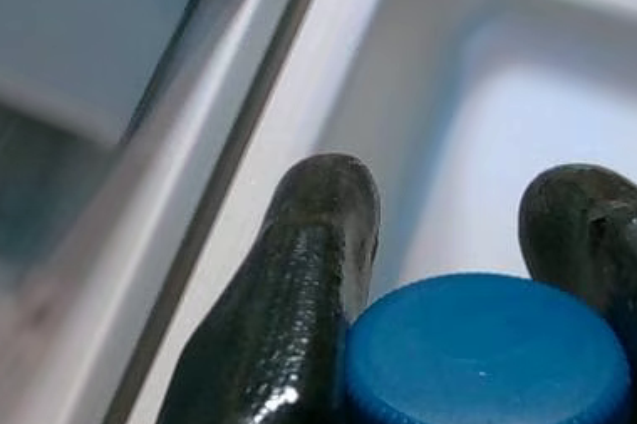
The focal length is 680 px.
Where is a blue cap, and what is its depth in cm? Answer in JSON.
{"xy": [490, 379], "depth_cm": 6.2}
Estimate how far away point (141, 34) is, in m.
0.372
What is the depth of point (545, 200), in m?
0.093
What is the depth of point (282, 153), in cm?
21.1
